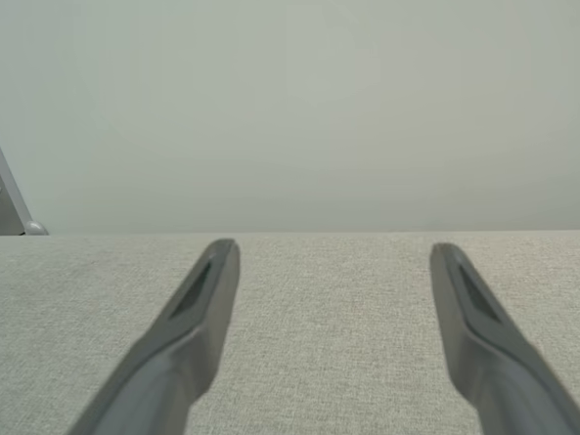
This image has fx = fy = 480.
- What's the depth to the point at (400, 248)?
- Roughly 15.1 in.
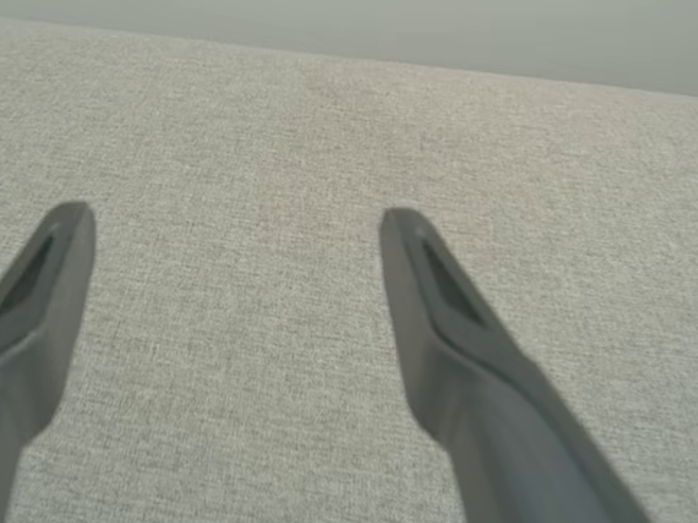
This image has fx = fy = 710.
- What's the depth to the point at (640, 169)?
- Roughly 14.5 in.
